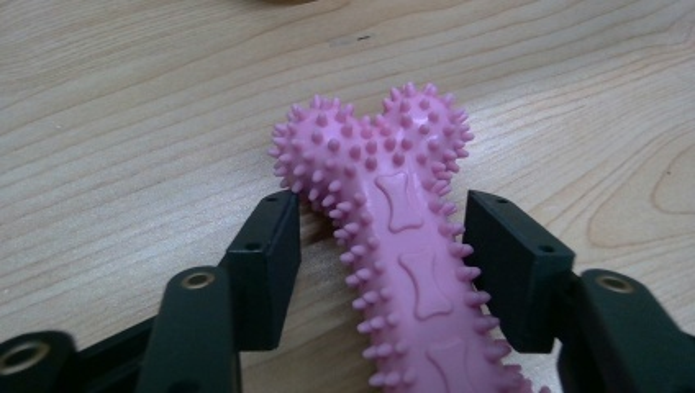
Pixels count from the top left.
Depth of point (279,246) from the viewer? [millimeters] Point (279,246) sits about 75 mm away.
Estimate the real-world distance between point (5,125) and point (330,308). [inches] My estimate is 5.1 in.
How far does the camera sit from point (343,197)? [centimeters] I'd estimate 8.2 cm.
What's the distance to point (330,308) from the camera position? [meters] Point (330,308) sits about 0.107 m away.
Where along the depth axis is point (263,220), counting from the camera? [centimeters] That's 7.9 cm.
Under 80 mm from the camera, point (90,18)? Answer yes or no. No
